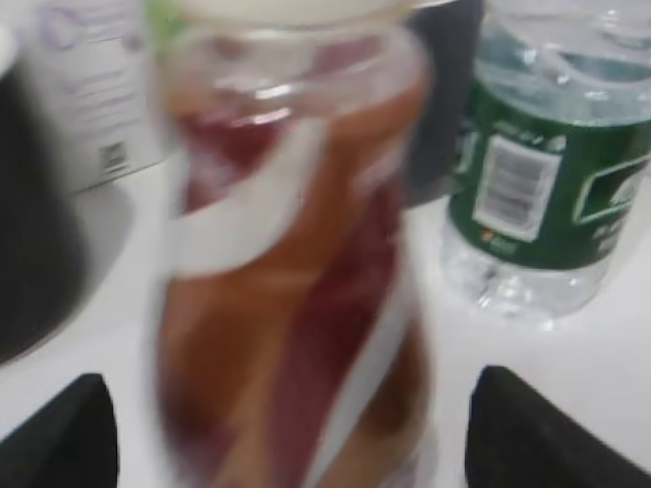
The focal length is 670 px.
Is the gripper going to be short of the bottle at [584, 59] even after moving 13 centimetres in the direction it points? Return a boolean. False
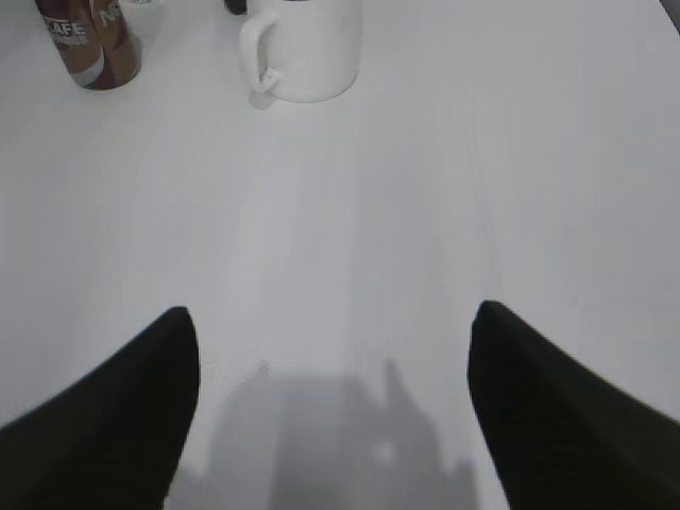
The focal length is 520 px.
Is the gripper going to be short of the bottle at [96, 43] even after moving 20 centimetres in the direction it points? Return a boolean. True
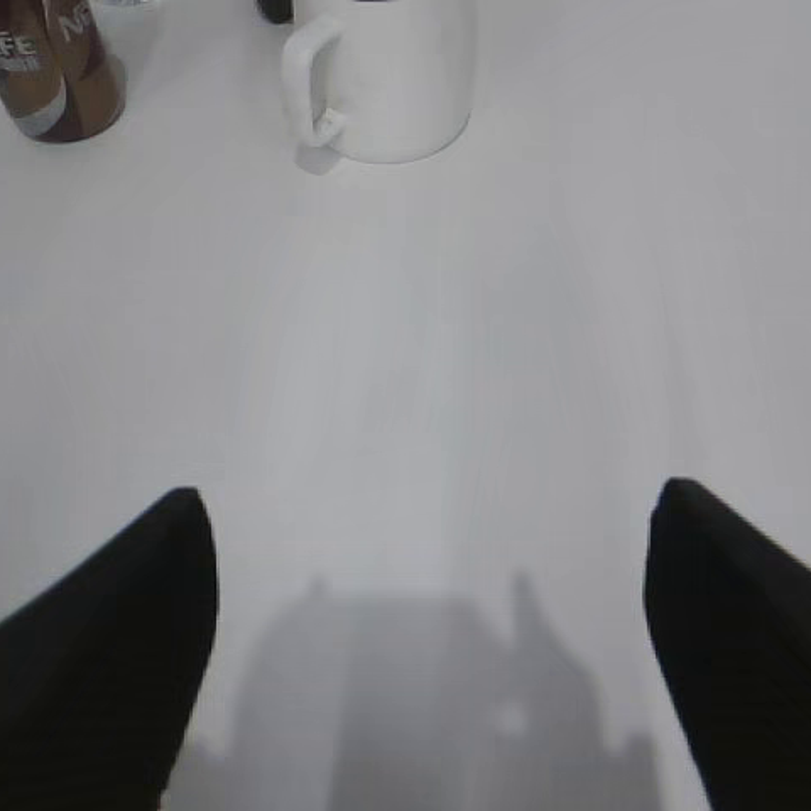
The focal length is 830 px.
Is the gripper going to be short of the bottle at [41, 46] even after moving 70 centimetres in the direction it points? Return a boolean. False
